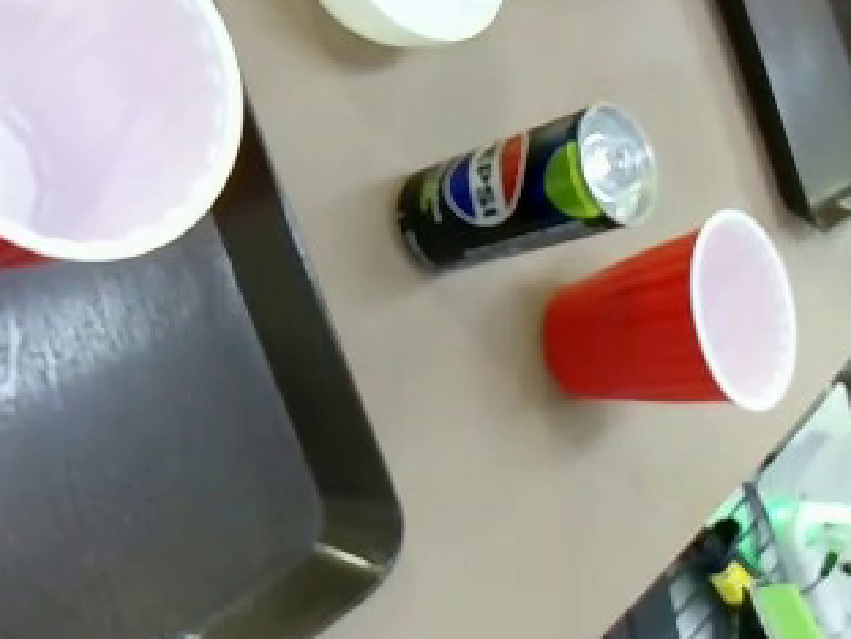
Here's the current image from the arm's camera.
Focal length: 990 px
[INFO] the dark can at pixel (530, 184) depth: 40.8 cm.
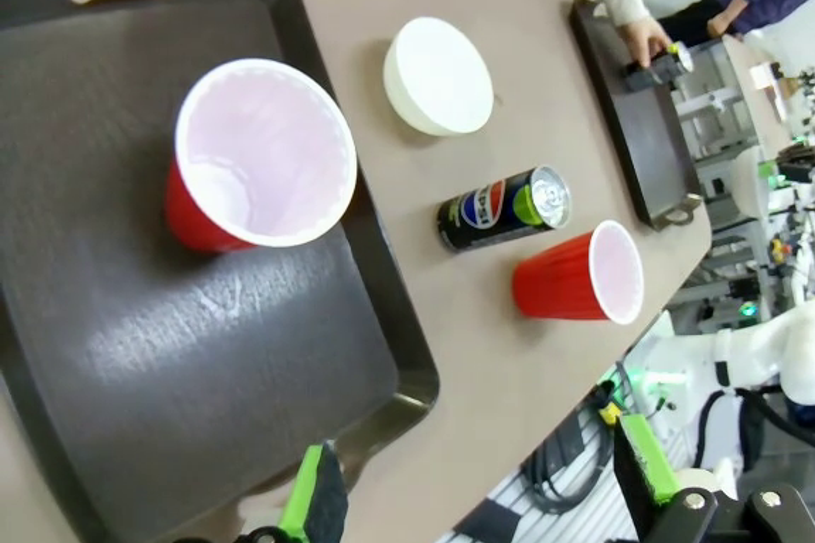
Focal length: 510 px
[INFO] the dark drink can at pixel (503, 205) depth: 41.0 cm.
